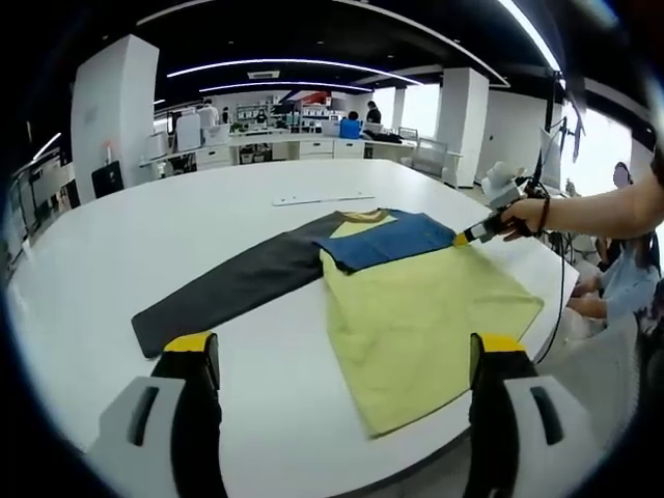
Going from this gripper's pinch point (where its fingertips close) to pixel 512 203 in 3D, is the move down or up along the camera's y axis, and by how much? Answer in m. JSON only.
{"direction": "up", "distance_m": 0.125}

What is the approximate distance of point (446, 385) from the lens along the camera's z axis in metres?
0.180

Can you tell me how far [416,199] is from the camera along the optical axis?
0.672 meters

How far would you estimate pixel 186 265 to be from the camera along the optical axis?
12.32 inches

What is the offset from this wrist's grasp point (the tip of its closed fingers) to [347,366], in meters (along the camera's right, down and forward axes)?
(0.008, 0.077, 0.079)

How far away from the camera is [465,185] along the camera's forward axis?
4.199 meters

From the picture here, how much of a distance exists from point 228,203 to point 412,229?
482 mm

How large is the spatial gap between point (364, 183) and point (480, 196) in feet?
13.785

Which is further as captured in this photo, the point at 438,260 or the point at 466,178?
the point at 466,178

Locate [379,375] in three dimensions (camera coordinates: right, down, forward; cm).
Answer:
(3.8, 13.4, 19.5)

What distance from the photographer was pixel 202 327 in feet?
0.716

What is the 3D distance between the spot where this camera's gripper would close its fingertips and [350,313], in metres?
0.147

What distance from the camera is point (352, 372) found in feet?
0.647

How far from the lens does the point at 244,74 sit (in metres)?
4.350

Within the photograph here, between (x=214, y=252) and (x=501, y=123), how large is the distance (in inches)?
227.21

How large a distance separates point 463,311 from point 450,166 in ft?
13.124

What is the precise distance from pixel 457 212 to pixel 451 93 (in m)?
4.622

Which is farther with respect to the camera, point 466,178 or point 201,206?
point 466,178

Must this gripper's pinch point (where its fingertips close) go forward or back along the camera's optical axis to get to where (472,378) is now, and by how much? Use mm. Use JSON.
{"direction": "back", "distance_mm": 50}

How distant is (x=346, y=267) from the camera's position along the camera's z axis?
1.097 feet

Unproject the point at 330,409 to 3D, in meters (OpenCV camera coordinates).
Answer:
(-0.011, 0.152, 0.161)

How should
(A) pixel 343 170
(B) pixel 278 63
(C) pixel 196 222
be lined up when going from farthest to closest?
(B) pixel 278 63 → (A) pixel 343 170 → (C) pixel 196 222

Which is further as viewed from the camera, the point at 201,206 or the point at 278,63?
the point at 278,63

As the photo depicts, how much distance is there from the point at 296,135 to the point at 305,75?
179.41 inches

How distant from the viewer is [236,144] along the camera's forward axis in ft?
6.406

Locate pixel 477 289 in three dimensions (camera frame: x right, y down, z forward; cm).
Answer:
(22.8, 7.6, 31.2)

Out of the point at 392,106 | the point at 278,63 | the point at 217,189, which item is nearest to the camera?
the point at 217,189
